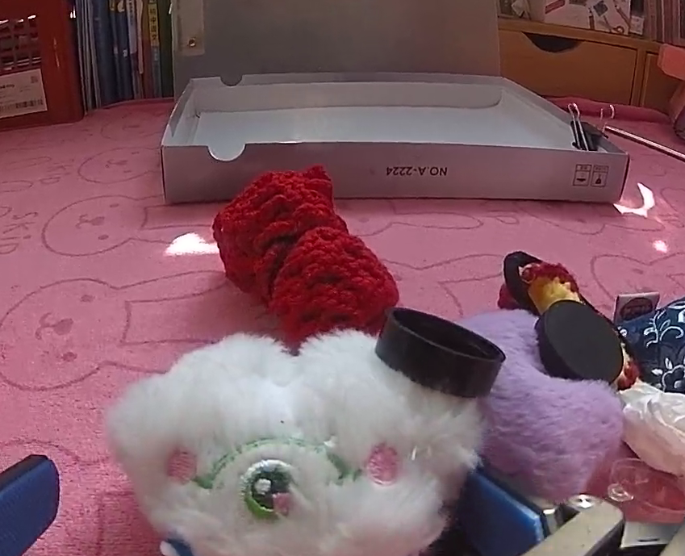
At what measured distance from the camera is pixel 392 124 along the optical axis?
0.494 m

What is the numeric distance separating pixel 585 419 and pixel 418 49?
18.98 inches

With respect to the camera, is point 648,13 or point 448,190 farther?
point 648,13

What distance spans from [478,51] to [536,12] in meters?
0.128

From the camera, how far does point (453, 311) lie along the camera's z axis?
260 millimetres

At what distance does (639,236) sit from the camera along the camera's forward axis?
0.349m

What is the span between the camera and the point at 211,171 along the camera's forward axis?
33.4cm

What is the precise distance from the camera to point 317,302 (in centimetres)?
20.8

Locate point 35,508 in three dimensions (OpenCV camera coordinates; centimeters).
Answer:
(-6.8, 5.1, 11.5)

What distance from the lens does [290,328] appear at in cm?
21.2

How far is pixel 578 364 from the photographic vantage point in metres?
0.178

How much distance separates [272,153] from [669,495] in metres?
0.263

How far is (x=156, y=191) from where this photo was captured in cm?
36.2

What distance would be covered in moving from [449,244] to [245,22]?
34.3 cm

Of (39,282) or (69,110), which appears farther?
(69,110)

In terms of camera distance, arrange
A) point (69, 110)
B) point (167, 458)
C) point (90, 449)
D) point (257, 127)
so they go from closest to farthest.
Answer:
point (167, 458) < point (90, 449) < point (257, 127) < point (69, 110)

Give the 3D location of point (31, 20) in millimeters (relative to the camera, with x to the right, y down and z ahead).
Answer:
(-283, -252, 480)

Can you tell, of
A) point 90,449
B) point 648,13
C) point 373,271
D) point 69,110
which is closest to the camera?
point 90,449

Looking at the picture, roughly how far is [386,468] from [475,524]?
0.081 feet

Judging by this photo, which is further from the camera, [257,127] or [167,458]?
[257,127]

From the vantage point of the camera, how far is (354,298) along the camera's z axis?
0.685 feet

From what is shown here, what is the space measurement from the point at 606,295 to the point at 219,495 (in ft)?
0.736

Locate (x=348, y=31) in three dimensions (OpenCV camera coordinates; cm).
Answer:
(1.2, -23.8, 55.2)
